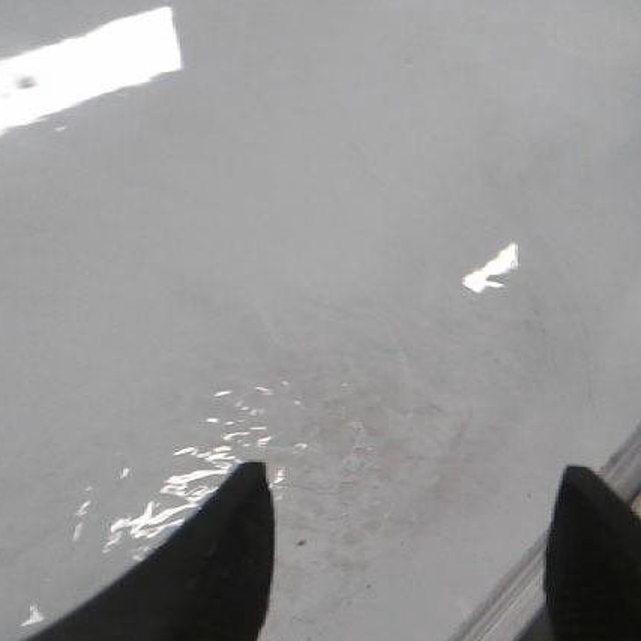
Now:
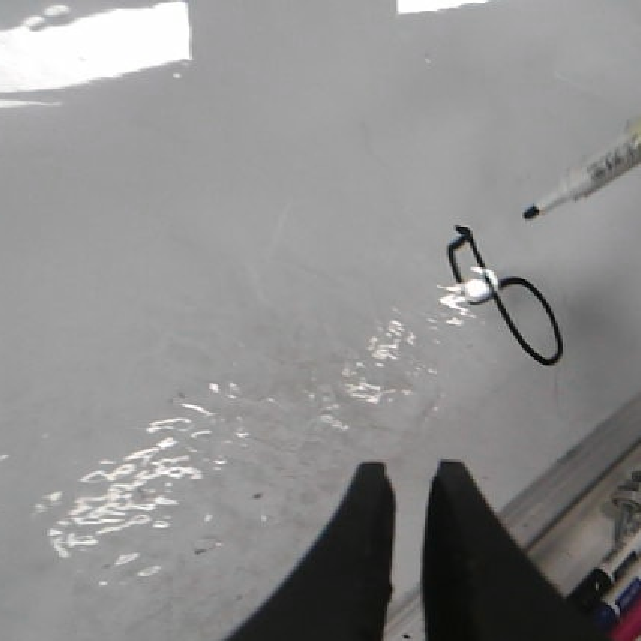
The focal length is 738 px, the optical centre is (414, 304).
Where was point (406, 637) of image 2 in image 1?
out of view
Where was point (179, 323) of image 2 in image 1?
[202, 380]
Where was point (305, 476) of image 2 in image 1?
[345, 516]
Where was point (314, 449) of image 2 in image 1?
[351, 487]
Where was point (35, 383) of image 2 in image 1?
[67, 460]
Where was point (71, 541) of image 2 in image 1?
hidden
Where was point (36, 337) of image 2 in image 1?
[63, 413]
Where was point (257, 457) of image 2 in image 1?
[295, 503]
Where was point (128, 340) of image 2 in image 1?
[153, 403]
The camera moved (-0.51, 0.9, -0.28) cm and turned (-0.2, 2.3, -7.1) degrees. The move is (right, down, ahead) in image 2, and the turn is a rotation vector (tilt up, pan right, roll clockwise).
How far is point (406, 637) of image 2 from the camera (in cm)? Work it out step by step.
Match in image 1: out of view, so can't triangulate
Estimated depth ≈ 27.6 cm
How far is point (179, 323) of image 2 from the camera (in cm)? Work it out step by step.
Match in image 1: (202, 380)
Lens distortion: small
With the camera's turn undone = (202, 380) rotated by (0.2, -2.3, 7.1) degrees = (162, 349)
Shift in y = 349 − 323 = 26 px
Pixels from centre = 349 − 304 = 45 px
Depth = (focal length × move down − pixels from centre × move ahead) / shift = (738 × 0.9 − 45 × (-0.28)) / 26 = (664.2 − (-12.6)) / 26 = 676.8 / 26 = 26.0 cm
